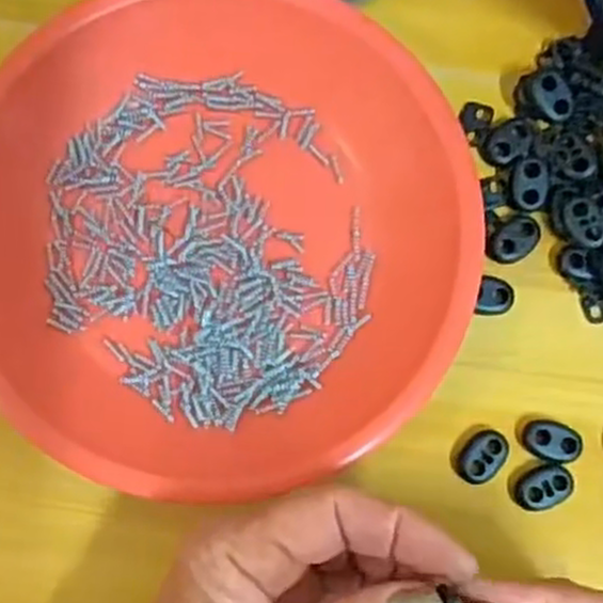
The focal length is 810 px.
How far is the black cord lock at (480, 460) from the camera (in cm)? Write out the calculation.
Edges: (498, 431), (463, 480)
Real size: about 2.3 cm
Apparent size = sqrt((498 - 463)^2 + (480 - 431)^2) = 60 px
Distance from the camera = focal length * real size / apparent size = 810 * 2.3 / 60 = 31.0 cm
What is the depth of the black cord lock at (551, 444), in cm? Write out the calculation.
Edges: (520, 431), (581, 451)
Real size: about 2.4 cm
Apparent size = sqrt((581 - 520)^2 + (451 - 431)^2) = 64 px
Distance from the camera = focal length * real size / apparent size = 810 * 2.4 / 64 = 30.4 cm
